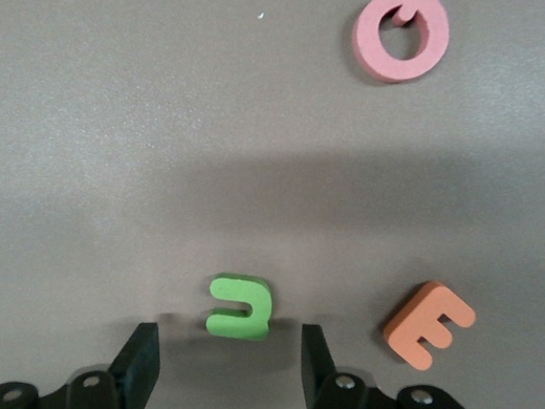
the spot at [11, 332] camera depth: 16 centimeters
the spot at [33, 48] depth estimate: 15 centimeters
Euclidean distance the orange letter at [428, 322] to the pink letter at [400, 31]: 11 centimeters
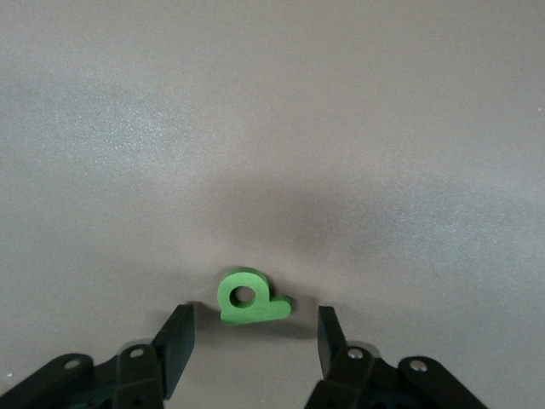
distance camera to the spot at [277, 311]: 15 centimeters
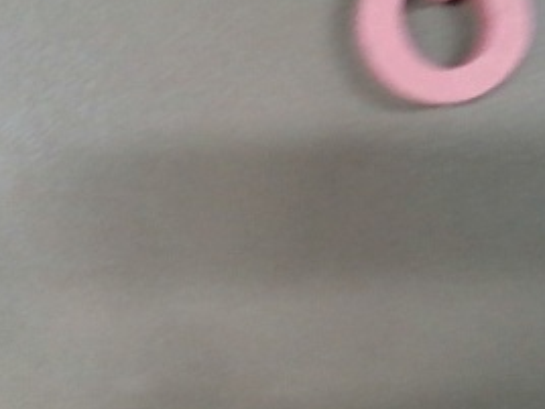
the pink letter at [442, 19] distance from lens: 16 centimeters
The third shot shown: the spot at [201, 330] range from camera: 16 centimeters
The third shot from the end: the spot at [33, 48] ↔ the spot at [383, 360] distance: 19 centimeters
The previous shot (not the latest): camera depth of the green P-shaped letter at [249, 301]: 16 centimeters
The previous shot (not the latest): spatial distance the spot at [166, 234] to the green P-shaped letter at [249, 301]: 5 centimeters
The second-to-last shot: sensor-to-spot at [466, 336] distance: 16 centimeters
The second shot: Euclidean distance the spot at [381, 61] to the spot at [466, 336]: 14 centimeters
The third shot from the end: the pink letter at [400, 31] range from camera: 15 centimeters
